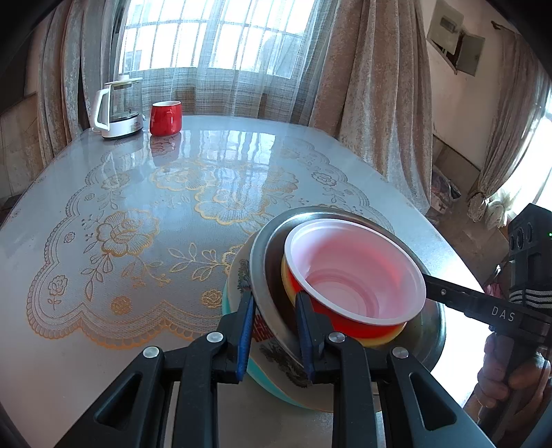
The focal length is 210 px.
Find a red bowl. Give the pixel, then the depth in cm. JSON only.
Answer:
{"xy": [357, 331], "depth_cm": 10.9}

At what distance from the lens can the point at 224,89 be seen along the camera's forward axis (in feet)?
2.580

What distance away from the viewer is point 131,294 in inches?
6.57

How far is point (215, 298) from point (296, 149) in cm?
48.0

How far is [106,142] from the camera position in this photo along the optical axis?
15.37 inches

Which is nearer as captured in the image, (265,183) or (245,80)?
(265,183)

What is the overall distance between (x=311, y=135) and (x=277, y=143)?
0.813 ft

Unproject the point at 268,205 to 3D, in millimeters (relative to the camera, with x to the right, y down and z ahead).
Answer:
(-9, -53, 319)

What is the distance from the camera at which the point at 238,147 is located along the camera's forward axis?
18.32 inches

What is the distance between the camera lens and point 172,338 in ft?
0.498

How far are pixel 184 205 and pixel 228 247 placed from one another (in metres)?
0.099

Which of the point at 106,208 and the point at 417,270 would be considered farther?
the point at 106,208

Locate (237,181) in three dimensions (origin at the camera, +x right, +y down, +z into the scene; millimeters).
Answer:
(-63, -101, 350)

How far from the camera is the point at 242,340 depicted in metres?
0.079

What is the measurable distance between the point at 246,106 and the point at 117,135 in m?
0.692

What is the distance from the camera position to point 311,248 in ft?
0.571

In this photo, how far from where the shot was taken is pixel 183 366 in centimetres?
6.2

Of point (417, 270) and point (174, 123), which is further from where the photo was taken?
point (174, 123)
